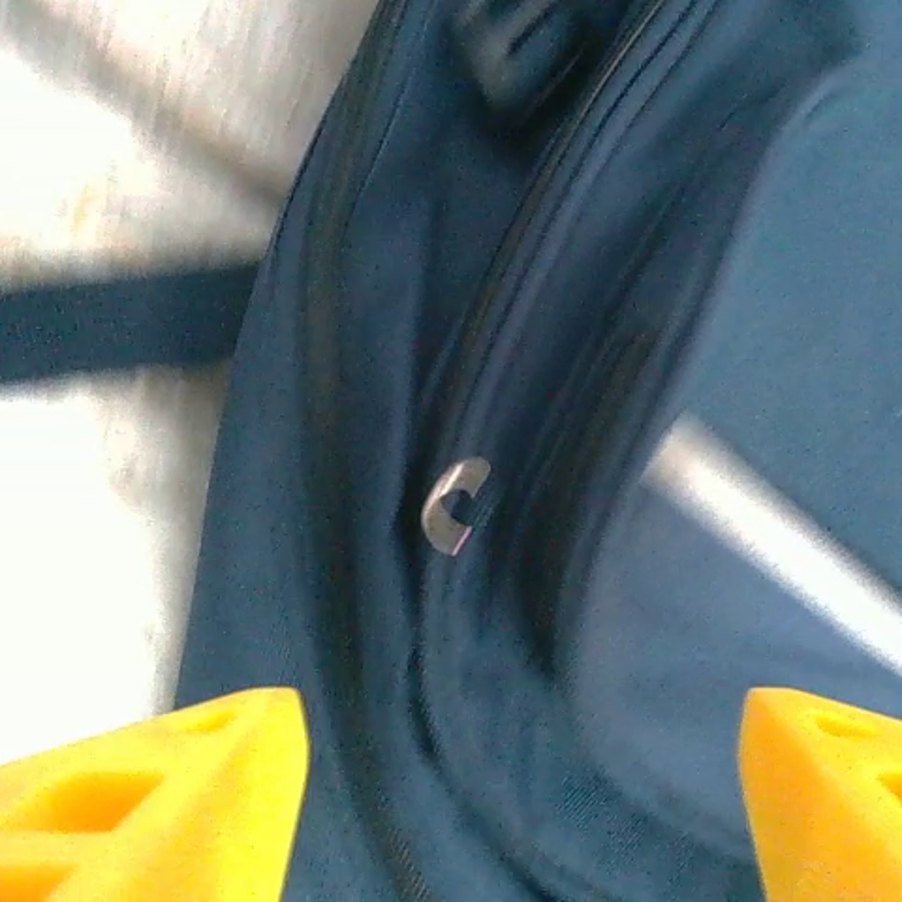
* **the dark strap at column 170, row 318 distance from fingertips:** 5.0 inches
